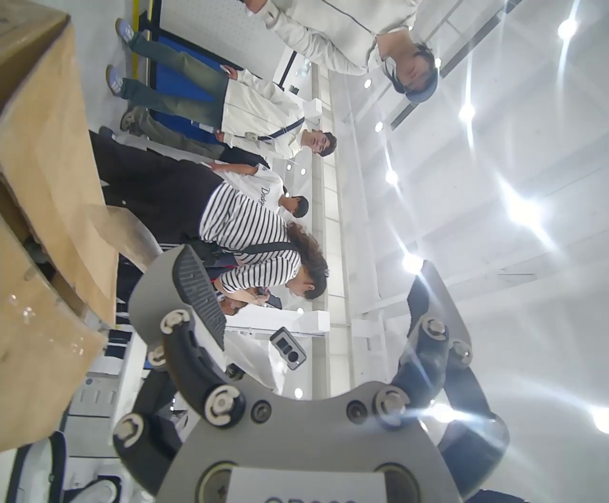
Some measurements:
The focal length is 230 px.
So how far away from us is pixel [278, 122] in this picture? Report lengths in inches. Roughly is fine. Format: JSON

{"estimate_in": 71}

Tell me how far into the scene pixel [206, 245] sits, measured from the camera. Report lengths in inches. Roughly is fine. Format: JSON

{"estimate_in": 34}

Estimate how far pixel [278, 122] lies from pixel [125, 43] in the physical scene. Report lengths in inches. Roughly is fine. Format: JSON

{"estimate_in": 46}

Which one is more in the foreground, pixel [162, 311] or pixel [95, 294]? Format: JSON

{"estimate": "pixel [162, 311]"}

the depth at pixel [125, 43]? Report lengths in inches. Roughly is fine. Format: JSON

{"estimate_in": 56}

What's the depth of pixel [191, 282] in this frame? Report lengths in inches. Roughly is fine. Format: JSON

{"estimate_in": 4}

